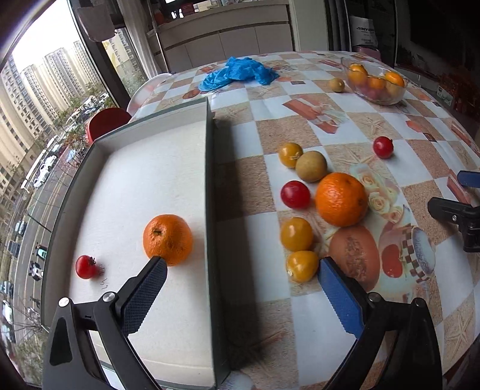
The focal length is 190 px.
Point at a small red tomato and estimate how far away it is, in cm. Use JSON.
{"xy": [294, 194], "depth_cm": 12.8}
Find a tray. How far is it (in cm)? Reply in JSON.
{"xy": [149, 168], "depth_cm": 20.0}
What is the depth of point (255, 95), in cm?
26.0
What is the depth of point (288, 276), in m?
0.114
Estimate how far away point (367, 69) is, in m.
0.215
